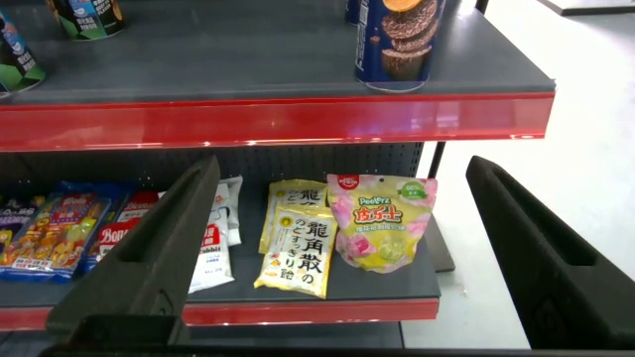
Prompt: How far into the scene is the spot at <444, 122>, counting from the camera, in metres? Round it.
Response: 0.29 m.

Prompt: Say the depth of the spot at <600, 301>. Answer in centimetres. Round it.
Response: 7 cm.

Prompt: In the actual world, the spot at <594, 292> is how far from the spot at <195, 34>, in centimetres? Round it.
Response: 43 cm.

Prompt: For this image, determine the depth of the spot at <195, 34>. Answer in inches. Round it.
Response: 15 in.

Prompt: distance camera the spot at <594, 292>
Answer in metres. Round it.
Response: 0.07 m.

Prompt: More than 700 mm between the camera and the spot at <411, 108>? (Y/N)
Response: N.

